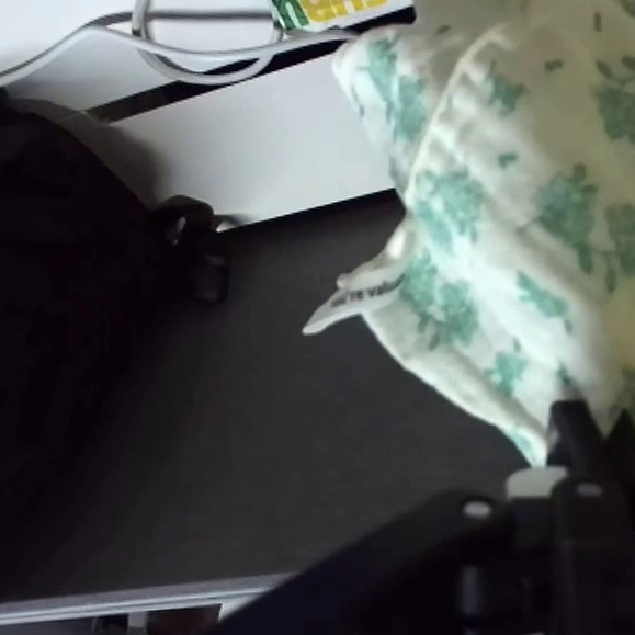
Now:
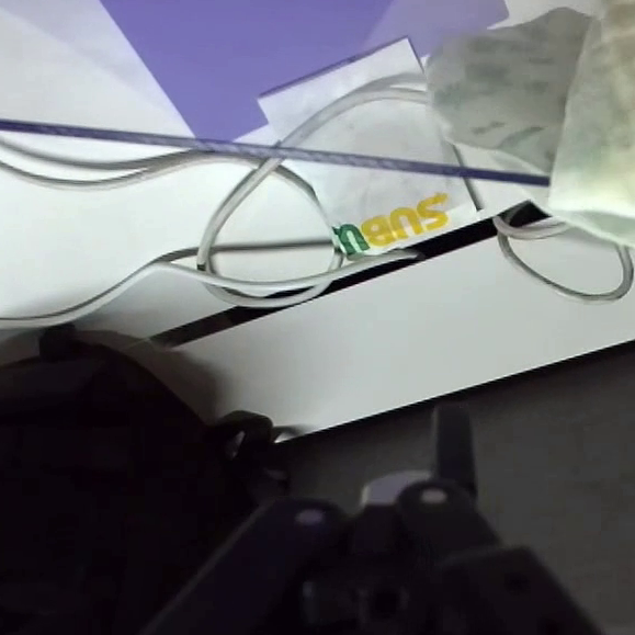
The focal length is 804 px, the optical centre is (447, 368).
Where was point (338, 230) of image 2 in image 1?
[277, 1]
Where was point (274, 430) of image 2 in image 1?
[215, 218]
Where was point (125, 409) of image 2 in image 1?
[62, 182]
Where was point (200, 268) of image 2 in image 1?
[135, 33]
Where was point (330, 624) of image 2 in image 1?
on the gripper
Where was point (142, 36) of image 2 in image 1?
out of view
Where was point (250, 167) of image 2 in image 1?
out of view
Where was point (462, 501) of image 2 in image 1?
on the gripper
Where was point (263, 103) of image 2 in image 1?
out of view
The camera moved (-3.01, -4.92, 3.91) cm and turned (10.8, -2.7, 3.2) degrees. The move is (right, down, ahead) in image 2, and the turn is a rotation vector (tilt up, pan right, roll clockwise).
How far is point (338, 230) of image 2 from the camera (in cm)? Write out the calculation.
Same point in image 1: (277, 1)
Lens distortion: small
Corrected for the turn = (277, 1) rotated by (-10.8, 2.7, -3.2) degrees = (311, 182)
Shift in y = 182 − 230 = -48 px
Pixels from centre = 182 − 368 = -186 px
Depth = (focal length × move down − pixels from centre × move ahead) ÷ shift = (804 × (-4.92) − (-186) × 3.91) ÷ (-48) = (-3955.68 − (-727.26)) ÷ (-48) = -3228.42 ÷ (-48) = 67.3 cm
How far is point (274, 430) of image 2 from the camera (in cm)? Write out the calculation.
Same point in image 1: (215, 218)
Lens distortion: small
Corrected for the turn = (215, 218) rotated by (-10.8, 2.7, -3.2) degrees = (255, 384)
Shift in y = 384 − 430 = -46 px
Pixels from centre = 384 − 368 = 16 px
Depth = (focal length × move down − pixels from centre × move ahead) ÷ shift = (804 × (-4.92) − 16 × 3.91) ÷ (-46) = (-3955.68 − 62.56) ÷ (-46) = -4018.24 ÷ (-46) = 87.4 cm
